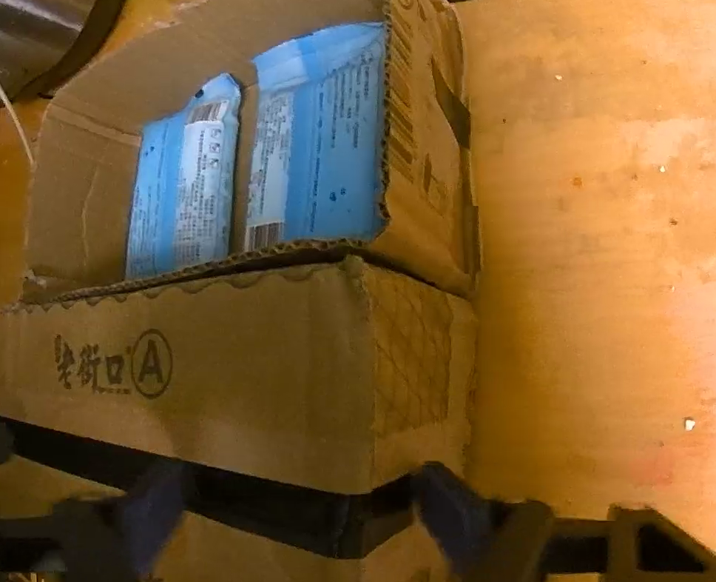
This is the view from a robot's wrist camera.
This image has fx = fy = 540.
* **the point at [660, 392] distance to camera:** 16.7 centimeters
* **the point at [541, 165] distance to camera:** 20.3 centimeters
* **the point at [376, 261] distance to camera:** 14.8 centimeters
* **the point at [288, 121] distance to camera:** 24.5 centimeters
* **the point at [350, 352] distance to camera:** 13.3 centimeters
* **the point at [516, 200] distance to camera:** 20.6 centimeters
